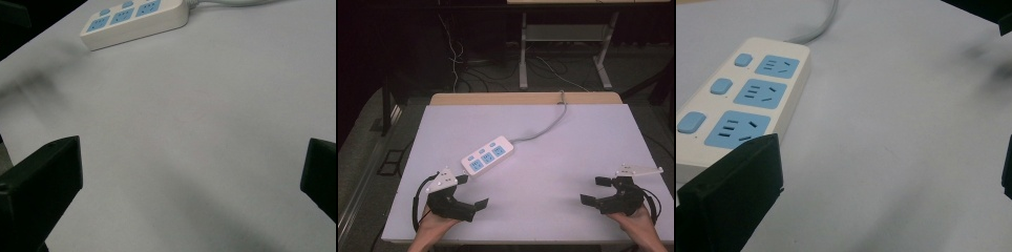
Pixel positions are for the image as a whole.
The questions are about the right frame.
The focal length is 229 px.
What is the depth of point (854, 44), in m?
0.337
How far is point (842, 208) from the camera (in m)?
0.170
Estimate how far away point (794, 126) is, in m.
0.214
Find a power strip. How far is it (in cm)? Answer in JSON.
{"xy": [731, 99], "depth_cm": 18.4}
